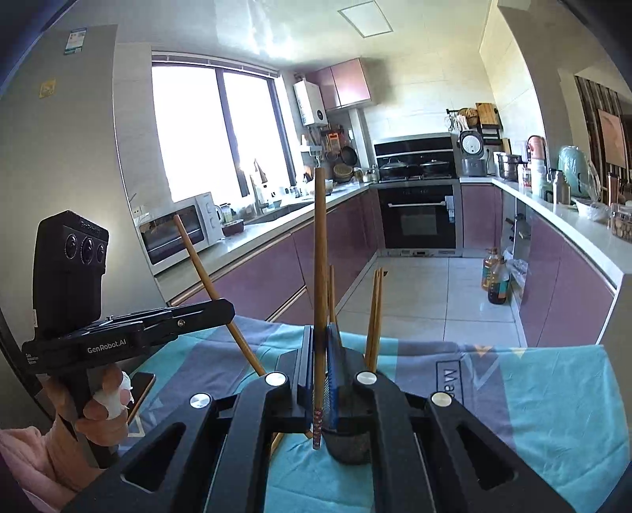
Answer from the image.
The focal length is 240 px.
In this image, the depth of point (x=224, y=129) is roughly 62.2 inches.
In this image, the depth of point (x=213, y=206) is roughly 41.3 inches.
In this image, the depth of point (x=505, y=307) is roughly 52.6 inches.
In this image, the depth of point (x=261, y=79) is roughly 72.8 inches.
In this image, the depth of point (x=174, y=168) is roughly 49.0 inches.
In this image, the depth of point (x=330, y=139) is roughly 100.1 inches.
